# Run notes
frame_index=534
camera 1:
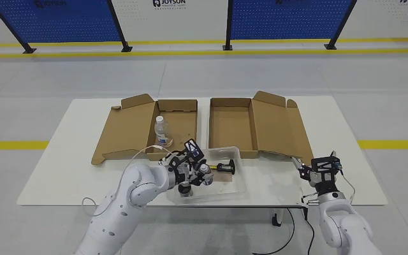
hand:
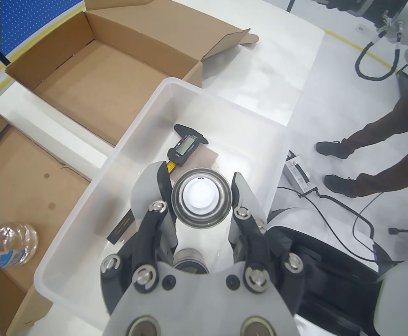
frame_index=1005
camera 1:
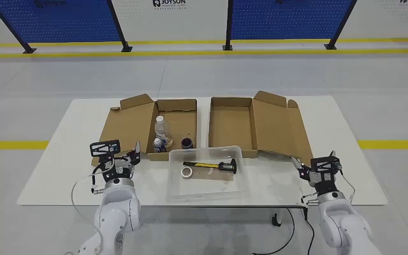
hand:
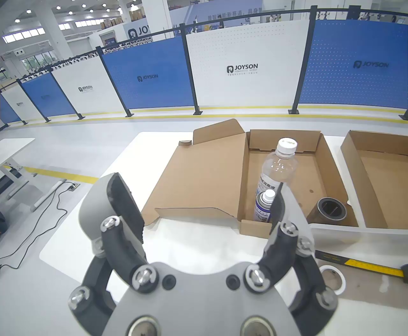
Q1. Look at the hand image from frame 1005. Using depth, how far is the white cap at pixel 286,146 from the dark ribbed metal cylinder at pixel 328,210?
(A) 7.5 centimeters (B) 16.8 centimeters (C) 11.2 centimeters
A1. (B)

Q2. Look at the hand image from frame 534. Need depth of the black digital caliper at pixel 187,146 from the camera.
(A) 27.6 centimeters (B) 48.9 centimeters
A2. (A)

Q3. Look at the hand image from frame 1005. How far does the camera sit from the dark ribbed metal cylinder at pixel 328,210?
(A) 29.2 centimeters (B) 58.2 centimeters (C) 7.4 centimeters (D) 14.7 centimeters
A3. (A)

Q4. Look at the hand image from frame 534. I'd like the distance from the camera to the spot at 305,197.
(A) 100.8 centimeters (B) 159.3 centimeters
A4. (A)

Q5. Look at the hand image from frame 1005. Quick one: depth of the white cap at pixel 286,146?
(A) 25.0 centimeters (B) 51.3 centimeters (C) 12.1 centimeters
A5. (A)

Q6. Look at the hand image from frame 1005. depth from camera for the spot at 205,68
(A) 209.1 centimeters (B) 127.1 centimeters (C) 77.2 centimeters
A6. (A)

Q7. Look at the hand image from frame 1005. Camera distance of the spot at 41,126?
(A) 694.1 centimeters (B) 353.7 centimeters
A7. (B)

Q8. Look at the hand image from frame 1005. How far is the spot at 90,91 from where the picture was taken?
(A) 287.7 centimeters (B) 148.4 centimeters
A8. (A)

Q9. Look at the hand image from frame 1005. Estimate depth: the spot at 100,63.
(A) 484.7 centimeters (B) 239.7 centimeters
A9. (B)

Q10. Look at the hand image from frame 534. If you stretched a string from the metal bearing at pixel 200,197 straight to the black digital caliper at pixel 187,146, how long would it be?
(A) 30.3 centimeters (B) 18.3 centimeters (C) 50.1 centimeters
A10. (B)

